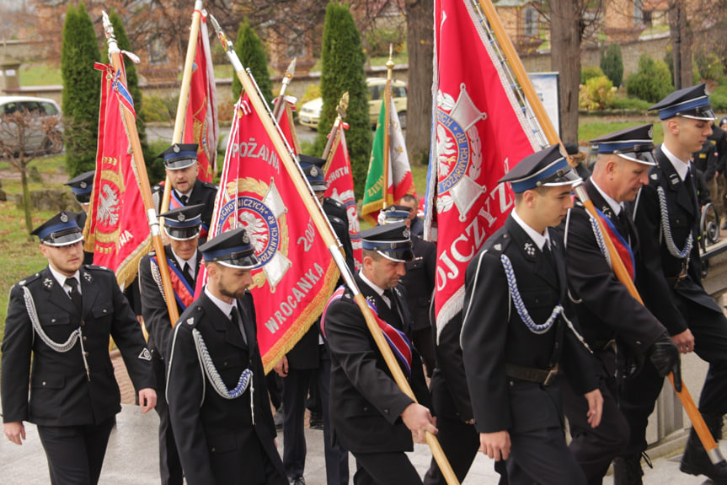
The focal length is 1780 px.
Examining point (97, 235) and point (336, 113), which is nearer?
point (97, 235)

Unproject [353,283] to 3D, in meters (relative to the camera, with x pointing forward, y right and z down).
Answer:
(9.80, -0.06, 0.23)

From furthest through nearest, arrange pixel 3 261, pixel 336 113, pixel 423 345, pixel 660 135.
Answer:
pixel 660 135, pixel 336 113, pixel 3 261, pixel 423 345

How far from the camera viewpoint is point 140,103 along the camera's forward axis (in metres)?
36.4

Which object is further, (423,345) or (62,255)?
(423,345)

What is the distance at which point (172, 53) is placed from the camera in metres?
54.6

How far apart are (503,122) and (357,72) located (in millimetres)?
26612

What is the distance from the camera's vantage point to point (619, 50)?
78.6 metres

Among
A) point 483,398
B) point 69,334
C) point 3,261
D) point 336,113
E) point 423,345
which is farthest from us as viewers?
point 336,113

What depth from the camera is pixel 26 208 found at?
3187 centimetres

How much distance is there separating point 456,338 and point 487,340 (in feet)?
5.37

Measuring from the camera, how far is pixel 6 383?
436 inches

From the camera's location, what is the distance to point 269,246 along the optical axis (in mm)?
12898

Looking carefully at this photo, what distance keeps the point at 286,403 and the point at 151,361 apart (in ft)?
5.69

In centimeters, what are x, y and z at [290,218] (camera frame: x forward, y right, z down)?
(1287, -53, -18)

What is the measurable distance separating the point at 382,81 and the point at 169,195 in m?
47.5

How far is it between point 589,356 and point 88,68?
25.8 m

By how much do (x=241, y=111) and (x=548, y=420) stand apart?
181 inches

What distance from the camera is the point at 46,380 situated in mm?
11320

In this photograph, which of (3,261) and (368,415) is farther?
(3,261)

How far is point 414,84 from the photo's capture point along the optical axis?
44.3 meters

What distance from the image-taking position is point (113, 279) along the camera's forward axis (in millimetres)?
12062

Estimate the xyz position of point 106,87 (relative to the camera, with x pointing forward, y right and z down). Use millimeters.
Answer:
(16203, -2333, -1408)
